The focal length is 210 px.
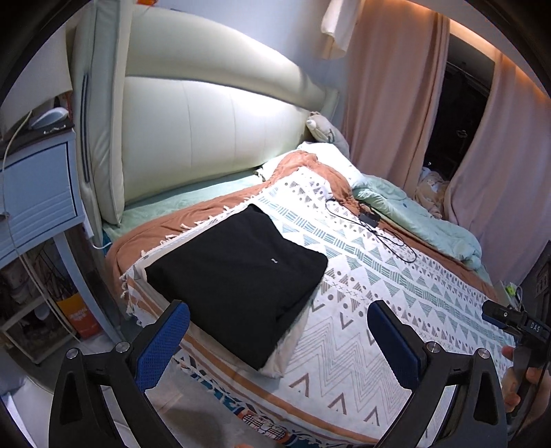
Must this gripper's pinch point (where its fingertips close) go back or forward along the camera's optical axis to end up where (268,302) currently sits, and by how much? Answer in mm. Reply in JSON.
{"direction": "forward", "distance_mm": 198}

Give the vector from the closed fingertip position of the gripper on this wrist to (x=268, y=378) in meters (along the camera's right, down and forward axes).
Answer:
(-0.013, 0.193, 0.160)

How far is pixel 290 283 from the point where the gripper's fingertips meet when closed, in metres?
0.260

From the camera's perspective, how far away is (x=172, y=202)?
0.621m

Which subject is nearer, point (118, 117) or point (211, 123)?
point (118, 117)

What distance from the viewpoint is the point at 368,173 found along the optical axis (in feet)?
5.239

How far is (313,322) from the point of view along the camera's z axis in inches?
16.37

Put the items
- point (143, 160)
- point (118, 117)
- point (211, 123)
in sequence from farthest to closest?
point (211, 123) > point (143, 160) > point (118, 117)

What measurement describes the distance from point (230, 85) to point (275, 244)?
66.7cm

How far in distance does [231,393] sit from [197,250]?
0.888 feet

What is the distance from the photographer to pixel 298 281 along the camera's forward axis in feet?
1.304

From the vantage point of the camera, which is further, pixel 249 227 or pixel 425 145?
pixel 425 145

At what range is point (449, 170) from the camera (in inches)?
58.39

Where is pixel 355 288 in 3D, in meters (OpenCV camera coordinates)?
(0.215, 0.137, 0.540)

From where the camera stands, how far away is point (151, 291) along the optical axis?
0.324m

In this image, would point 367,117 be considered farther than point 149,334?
Yes

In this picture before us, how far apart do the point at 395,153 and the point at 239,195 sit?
1360 millimetres

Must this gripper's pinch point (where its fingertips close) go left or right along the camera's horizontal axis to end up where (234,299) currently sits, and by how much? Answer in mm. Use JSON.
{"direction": "left", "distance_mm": 64}

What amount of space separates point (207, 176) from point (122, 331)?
70.0 cm

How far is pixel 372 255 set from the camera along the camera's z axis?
0.725m

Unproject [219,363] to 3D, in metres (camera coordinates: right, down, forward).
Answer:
(-0.093, 0.204, 0.295)

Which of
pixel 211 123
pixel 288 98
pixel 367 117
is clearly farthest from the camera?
pixel 367 117

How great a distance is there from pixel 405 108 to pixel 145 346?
6.156ft

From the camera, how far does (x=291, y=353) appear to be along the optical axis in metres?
0.318

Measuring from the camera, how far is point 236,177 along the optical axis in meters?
0.946

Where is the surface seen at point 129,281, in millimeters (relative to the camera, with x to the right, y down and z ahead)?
(-311, 89, 361)

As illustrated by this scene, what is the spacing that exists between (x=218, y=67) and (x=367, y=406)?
3.364 feet
